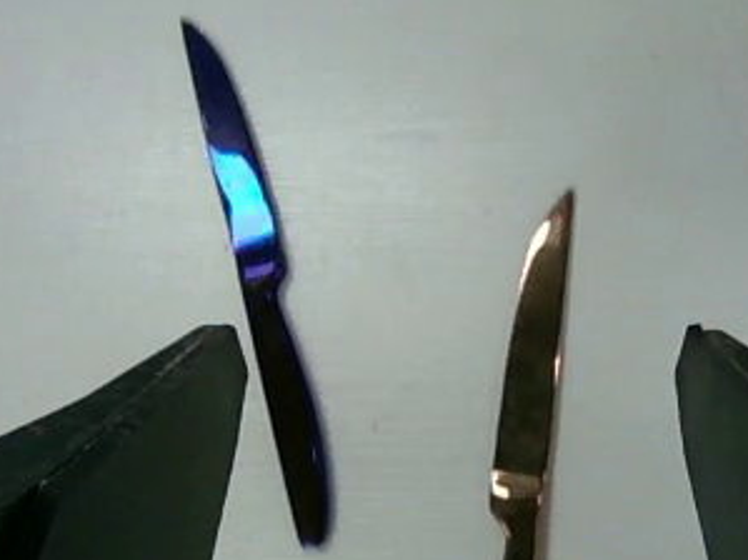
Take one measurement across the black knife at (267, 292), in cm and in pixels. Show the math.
Actual span ≈ 20.0 cm
Edge pixels: (209, 40), (325, 537)
Span in the image = √((325 - 209)² + (537 - 40)²) = 510 px
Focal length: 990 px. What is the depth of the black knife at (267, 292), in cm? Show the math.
Distance from the camera = focal length × actual span / span in the image = 990 × 20.0 / 510 = 38.8 cm
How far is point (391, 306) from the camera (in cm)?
36.9
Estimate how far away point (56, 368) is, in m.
0.391
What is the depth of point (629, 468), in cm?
34.2
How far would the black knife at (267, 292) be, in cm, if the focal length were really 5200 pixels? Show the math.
Distance from the camera = focal length × actual span / span in the image = 5200 × 20.0 / 510 = 203.9 cm
